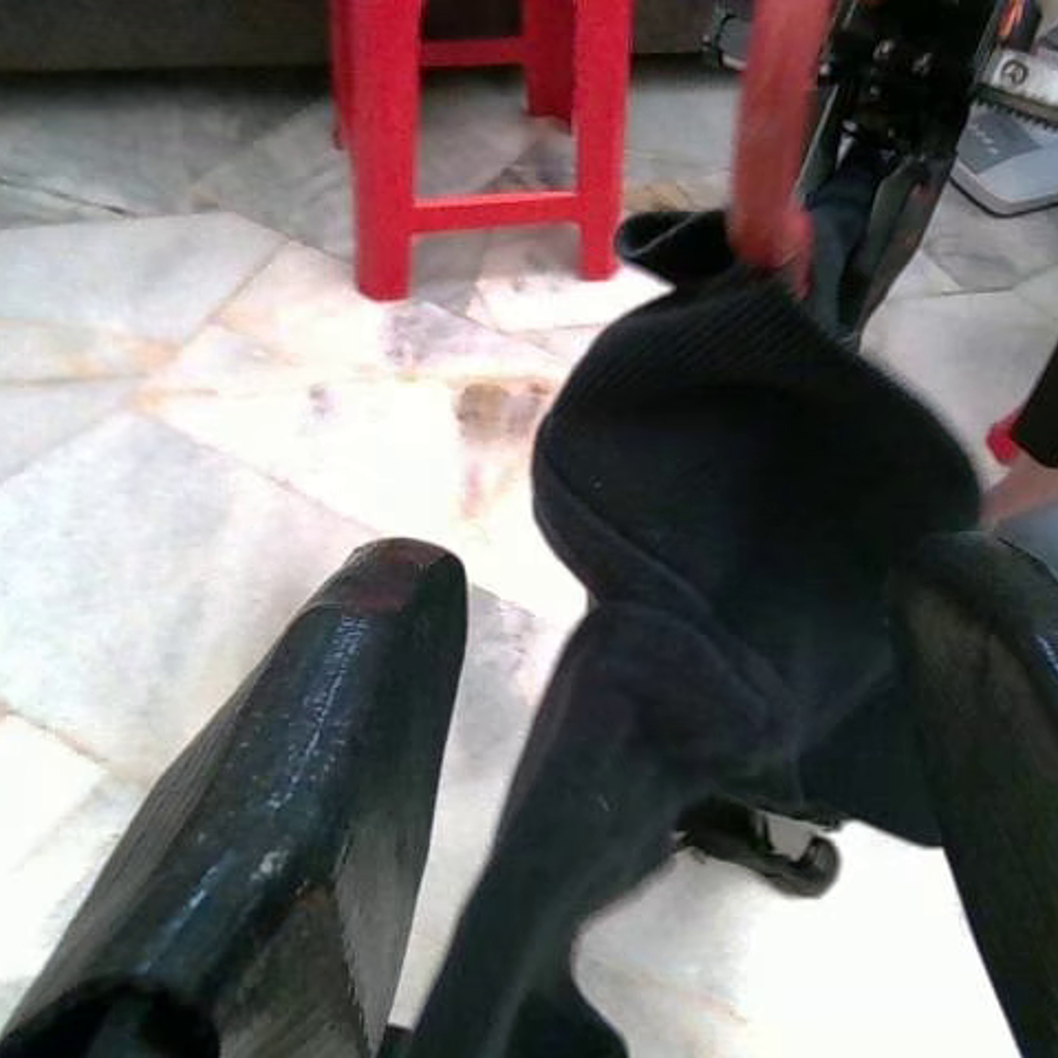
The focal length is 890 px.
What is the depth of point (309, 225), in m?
1.117
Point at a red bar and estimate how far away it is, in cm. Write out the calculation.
Pixel: (514, 208)
Opposite edges: (414, 216), (581, 204)
Size in the image = sqrt((581 - 414)^2 + (216 - 204)^2) = 167 px
Physical size: about 20.6 cm
Distance from the camera = focal length * physical size / size in the image = 890 * 20.6 / 167 = 109.8 cm
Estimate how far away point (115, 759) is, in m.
0.773
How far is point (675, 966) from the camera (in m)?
0.758
